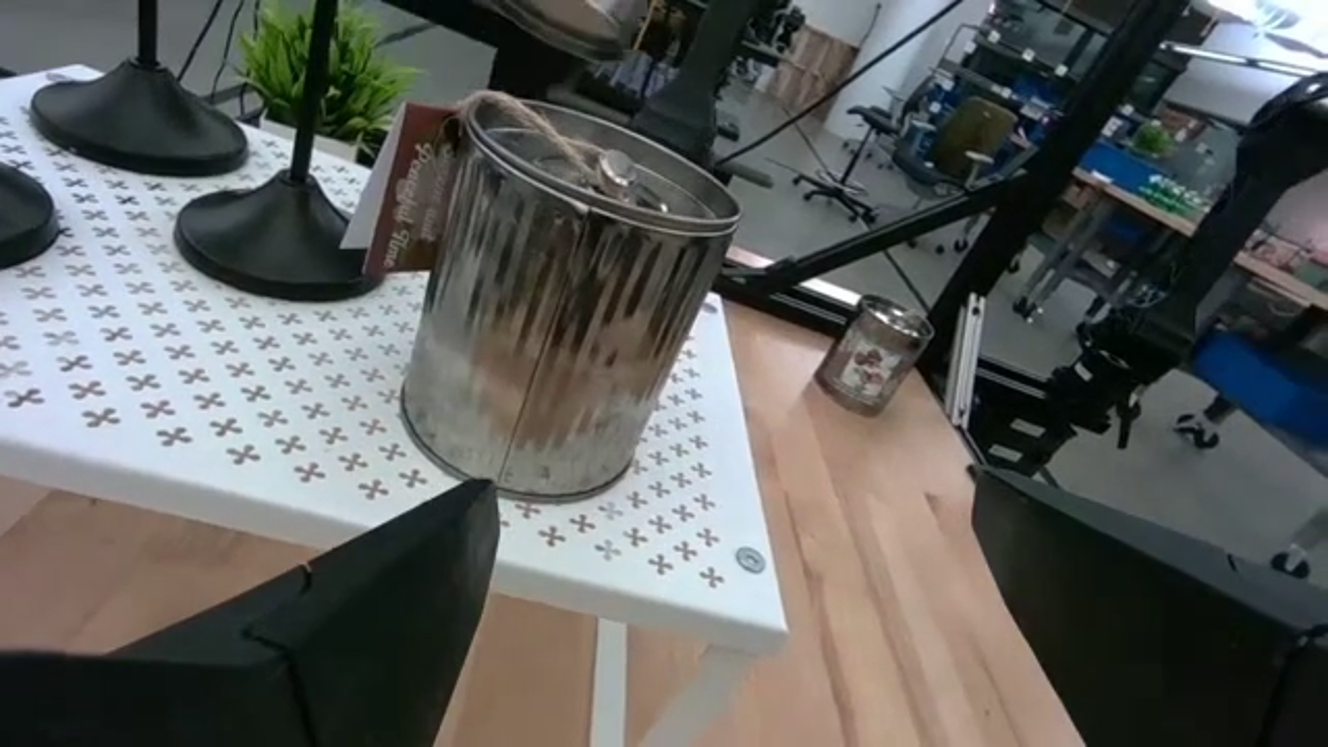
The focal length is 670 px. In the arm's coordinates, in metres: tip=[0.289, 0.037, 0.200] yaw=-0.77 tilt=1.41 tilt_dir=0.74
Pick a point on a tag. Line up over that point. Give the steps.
Tag: at (395, 227)
Where the gripper would land: (599, 742)
Offset right in the image: about -0.087 m
Offset up in the image: about 0.097 m
Image right, in the arm's axes = (cos(yaw), sin(yaw)) = (cos(-0.77), sin(-0.77)) = (0.718, -0.696)
Image up, in the arm's axes = (-sin(yaw), cos(yaw)) = (0.696, 0.718)
Move = offset right * image right + offset up * image up = -0.087 * (0.718, -0.696) + 0.097 * (0.696, 0.718) = (0.005, 0.130) m
Goal = tip + move = (0.289, 0.037) + (0.005, 0.130) = (0.294, 0.167) m
Length of the move = sqrt(0.005^2 + 0.130^2) = 0.130 m
Lined up before the move (within 0.02 m)? 0.130 >= 0.02, so no
